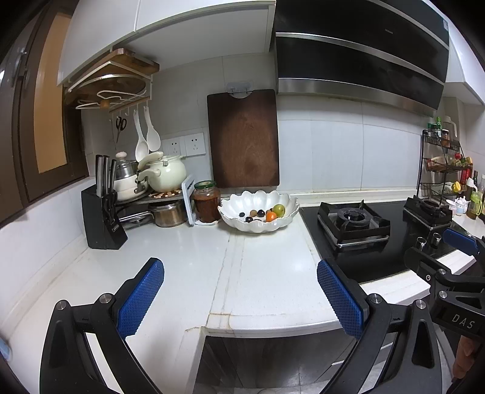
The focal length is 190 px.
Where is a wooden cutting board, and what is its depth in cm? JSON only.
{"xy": [243, 139], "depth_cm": 69.4}
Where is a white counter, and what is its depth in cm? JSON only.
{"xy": [187, 272], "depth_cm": 44.5}
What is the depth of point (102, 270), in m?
0.439
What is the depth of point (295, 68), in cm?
48.0
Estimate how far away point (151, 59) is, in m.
0.459
